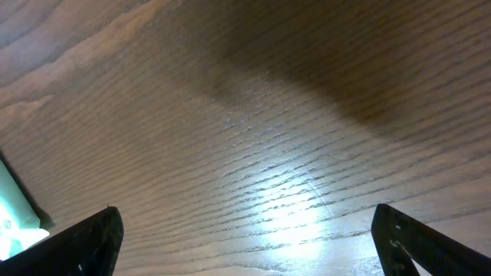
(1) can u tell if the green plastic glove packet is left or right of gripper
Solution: Left.
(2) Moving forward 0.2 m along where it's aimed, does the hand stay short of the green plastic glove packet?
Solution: no
